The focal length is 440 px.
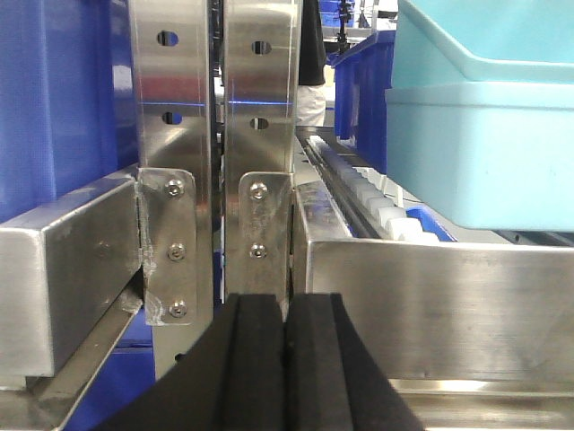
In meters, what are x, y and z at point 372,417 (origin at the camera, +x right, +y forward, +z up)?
(0.015, 0.070, -0.035)

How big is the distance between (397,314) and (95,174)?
0.763 feet

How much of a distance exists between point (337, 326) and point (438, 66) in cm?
29.9

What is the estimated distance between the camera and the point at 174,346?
36.9cm

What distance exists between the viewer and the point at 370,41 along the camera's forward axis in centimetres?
59.4

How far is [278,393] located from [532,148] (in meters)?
0.276

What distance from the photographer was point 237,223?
333 millimetres

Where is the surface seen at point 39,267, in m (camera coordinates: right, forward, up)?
(-0.107, 0.205, -0.032)

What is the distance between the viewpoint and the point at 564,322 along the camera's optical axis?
0.217 m

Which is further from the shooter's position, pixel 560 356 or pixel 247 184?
pixel 247 184

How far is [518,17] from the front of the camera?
1.675 feet

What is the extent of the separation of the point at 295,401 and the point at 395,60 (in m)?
0.440

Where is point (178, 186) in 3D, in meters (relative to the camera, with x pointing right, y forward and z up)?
(-0.068, 0.315, 0.007)

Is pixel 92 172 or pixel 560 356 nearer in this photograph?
pixel 560 356

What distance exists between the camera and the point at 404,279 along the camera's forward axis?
215 mm

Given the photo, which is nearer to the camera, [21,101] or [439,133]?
[21,101]

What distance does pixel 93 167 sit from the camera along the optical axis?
32.4cm

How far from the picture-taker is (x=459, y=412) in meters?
0.229

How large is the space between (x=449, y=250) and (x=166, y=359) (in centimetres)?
26.1

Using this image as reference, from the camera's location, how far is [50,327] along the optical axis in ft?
0.697

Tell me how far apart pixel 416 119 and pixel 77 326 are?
293mm
